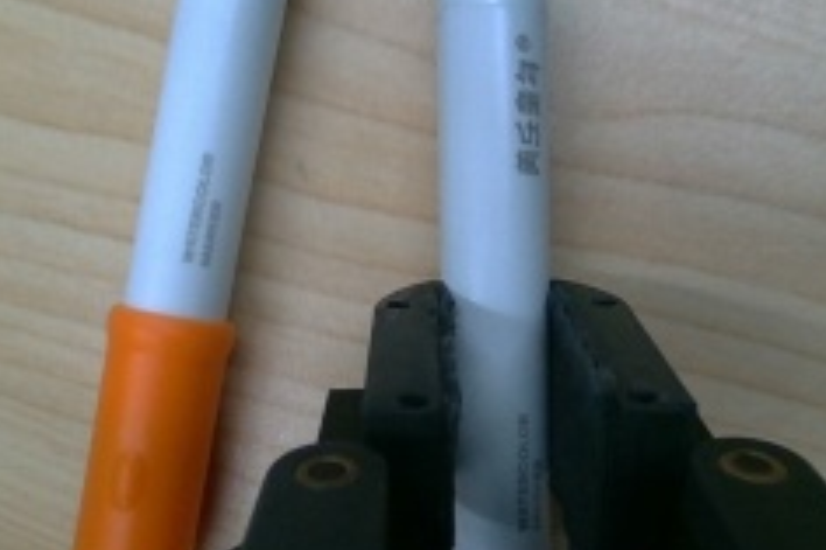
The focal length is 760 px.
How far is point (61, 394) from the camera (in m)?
0.120
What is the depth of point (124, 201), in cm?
11.9
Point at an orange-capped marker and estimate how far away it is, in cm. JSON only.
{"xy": [201, 134], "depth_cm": 10.3}
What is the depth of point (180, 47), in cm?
10.4
